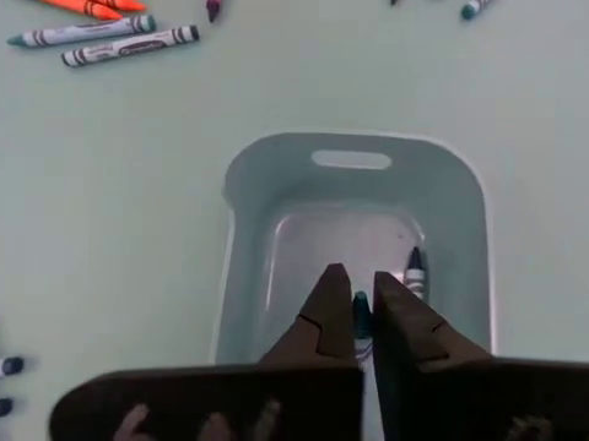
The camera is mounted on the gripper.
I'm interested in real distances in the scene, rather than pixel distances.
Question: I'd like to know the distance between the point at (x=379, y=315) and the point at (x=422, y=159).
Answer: 102 millimeters

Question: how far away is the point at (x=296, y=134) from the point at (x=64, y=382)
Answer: 165 millimeters

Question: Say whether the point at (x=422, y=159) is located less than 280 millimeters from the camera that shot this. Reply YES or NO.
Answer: YES

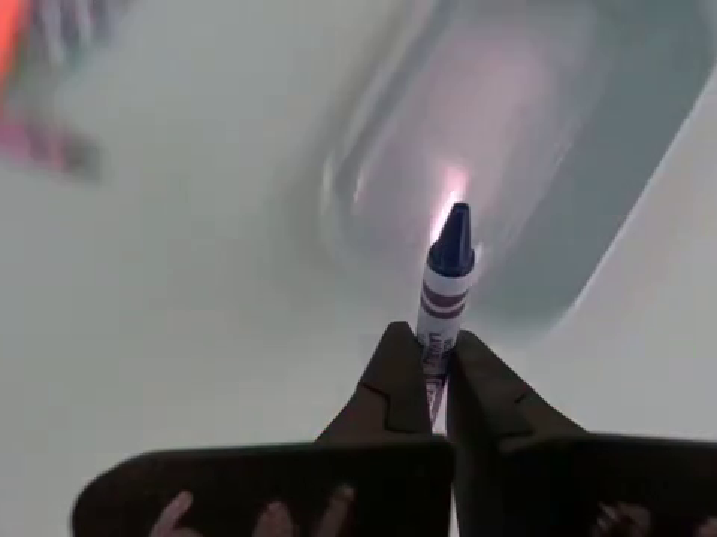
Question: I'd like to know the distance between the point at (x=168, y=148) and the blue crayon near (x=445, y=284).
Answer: 163 millimeters

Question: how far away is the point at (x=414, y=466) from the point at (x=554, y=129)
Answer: 219 millimeters

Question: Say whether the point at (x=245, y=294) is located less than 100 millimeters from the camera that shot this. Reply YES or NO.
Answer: NO

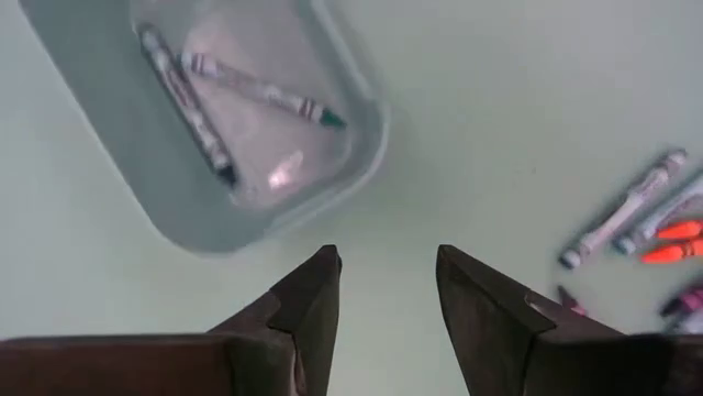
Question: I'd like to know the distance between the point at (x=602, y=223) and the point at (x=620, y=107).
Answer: 62 millimeters

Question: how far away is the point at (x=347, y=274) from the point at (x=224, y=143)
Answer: 98 millimeters

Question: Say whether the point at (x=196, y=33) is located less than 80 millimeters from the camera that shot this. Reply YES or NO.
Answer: NO

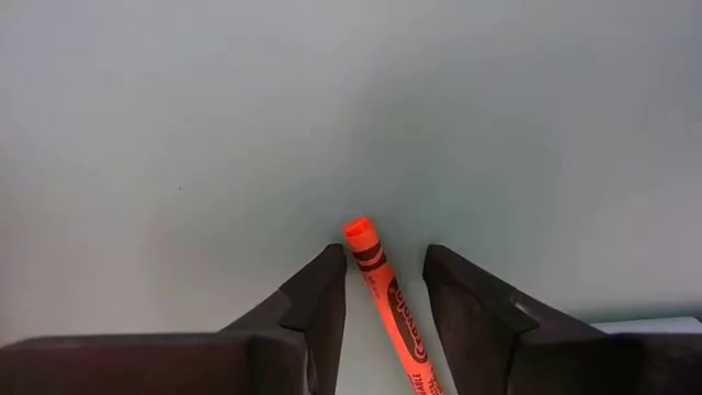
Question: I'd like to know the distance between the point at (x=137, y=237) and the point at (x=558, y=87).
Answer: 111 millimeters

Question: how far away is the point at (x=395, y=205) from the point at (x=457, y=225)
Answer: 17 millimeters

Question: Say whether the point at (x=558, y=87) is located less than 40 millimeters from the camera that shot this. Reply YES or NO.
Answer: NO

